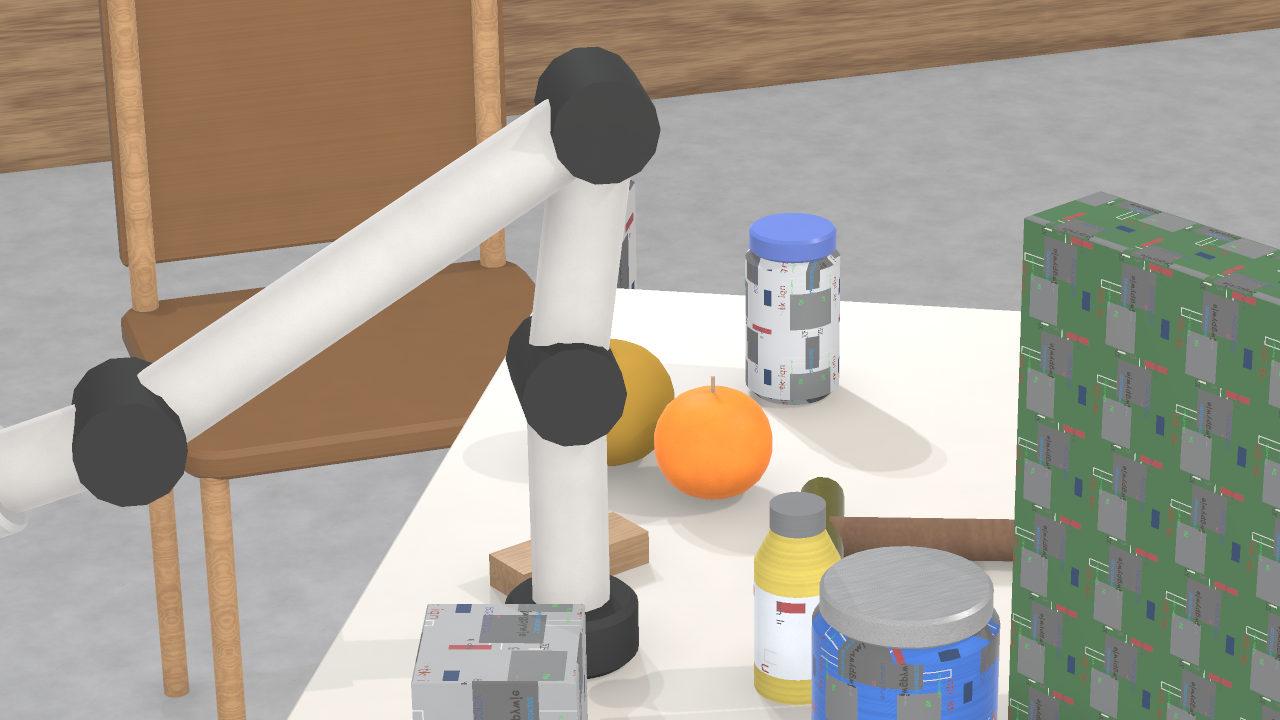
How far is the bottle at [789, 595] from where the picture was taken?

1.69 m

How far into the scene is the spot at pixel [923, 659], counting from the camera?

1.48 m

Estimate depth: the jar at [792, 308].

2.05 m

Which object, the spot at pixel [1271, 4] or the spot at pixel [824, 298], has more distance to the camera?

the spot at pixel [1271, 4]

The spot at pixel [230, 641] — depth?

3.12 m

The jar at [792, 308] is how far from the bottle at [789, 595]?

0.39 m

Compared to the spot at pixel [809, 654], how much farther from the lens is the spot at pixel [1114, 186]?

3.34 m

